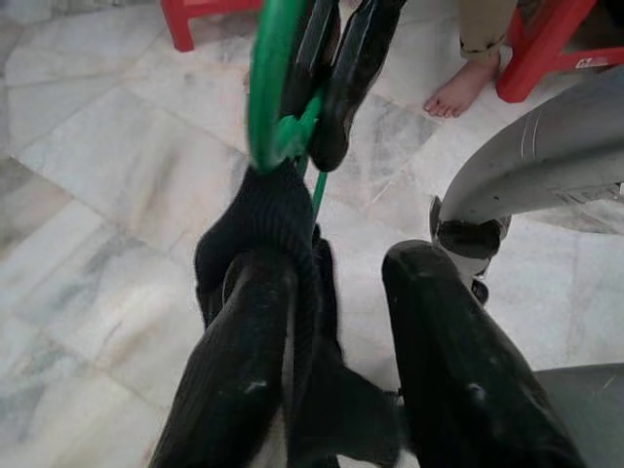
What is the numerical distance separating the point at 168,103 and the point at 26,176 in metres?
0.382

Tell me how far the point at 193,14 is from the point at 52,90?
0.422 metres

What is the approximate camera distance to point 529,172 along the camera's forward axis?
0.363 meters

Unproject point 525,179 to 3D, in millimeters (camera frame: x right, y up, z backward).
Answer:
(200, 52, -374)

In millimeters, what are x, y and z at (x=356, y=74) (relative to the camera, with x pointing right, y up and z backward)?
(14, 54, -134)

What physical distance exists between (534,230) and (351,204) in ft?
1.368

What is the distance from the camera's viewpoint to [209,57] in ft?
3.482

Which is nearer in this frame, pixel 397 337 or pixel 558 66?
pixel 397 337

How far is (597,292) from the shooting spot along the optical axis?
2.712ft

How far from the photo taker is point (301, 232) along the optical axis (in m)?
0.093

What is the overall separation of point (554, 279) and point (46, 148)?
48.41 inches

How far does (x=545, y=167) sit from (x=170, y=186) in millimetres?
807

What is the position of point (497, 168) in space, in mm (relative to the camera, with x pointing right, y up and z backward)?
(183, 66, -394)

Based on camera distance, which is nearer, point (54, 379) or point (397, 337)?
point (397, 337)

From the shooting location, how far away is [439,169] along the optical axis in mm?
935

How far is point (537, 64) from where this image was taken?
896 mm

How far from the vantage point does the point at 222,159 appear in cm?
95.4

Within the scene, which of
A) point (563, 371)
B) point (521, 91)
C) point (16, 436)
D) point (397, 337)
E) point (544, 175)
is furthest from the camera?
point (521, 91)

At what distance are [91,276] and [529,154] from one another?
0.881 meters

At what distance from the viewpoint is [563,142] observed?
325 millimetres

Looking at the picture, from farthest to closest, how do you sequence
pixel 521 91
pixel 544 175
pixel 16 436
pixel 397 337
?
pixel 521 91
pixel 16 436
pixel 544 175
pixel 397 337

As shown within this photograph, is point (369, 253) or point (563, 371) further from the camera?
point (369, 253)

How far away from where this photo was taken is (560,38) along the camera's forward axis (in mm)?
843
